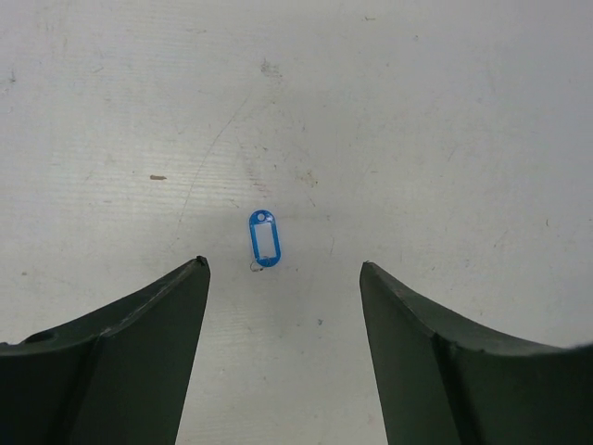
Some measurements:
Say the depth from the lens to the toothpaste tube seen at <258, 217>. not in this picture
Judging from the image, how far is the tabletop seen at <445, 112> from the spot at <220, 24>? 215 millimeters
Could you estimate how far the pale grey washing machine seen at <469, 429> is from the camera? pale grey washing machine not found
